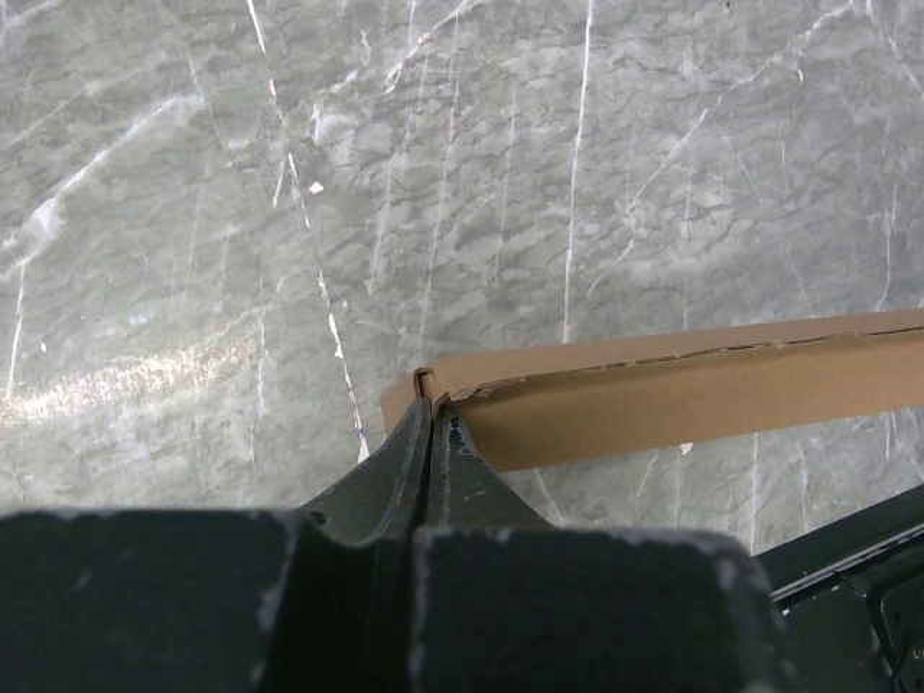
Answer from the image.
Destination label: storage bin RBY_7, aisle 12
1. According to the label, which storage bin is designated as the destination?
RBY_7
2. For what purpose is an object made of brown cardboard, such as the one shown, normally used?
Packaging or holding items
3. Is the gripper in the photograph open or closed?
The gripper is closed.
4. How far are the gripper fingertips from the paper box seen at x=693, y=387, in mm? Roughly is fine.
75 mm
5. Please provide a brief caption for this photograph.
Brown cardboard on a grey marbled surface
